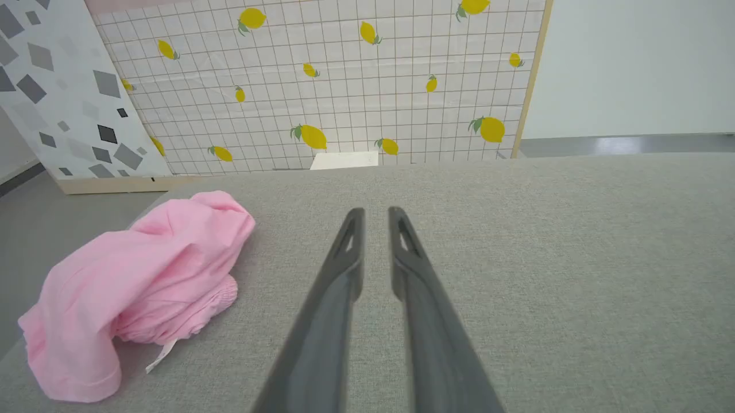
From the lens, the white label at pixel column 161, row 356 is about 21.6 centimeters away.
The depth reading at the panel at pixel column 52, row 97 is 87.2 centimeters.
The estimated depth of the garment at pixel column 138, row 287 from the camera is 18.6 centimeters.
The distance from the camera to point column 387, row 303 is 24.1 centimeters.
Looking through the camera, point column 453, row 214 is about 32.6 centimeters away.
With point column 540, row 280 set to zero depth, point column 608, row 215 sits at 6.0 centimeters.
